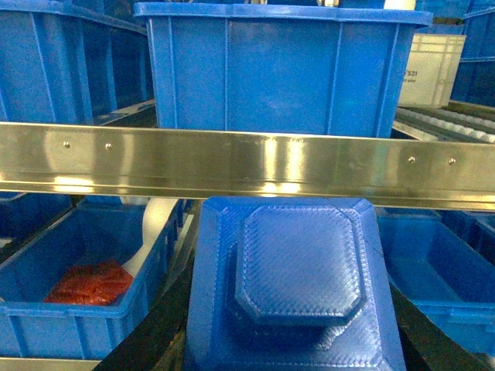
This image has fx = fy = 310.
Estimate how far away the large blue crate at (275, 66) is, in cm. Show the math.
Actual span ≈ 30.9 cm
Endpoints: (151, 62), (403, 72)
Span in the image = √((403 − 151)² + (72 − 62)²) = 252 px
Depth = focal length × actual span ÷ span in the image = 310 × 30.9 ÷ 252 = 38.0 cm
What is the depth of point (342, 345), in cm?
6.1
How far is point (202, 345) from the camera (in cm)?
6.1
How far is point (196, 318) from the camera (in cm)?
6.4
